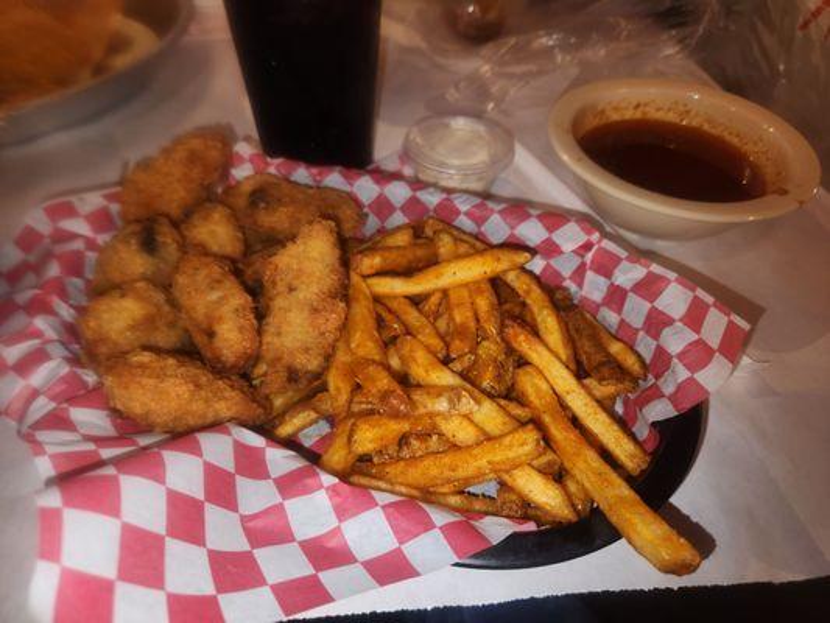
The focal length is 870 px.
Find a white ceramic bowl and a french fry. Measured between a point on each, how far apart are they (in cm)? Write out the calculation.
White ceramic bowl: pixel (704, 114), depth ≈ 43.6 cm
French fry: pixel (606, 482), depth ≈ 29.2 cm
Difference across the image ≈ 17.6 cm
Depth difference = 43.6 - 29.2 = 14.4 cm
Distance = √(difference across the image² + depth difference²) = √(17.6² + 14.4²) = 22.7 cm
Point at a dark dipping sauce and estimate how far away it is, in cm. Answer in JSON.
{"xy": [675, 161], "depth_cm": 42.3}
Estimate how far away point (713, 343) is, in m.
0.335
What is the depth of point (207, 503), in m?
0.286
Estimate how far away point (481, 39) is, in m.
0.581
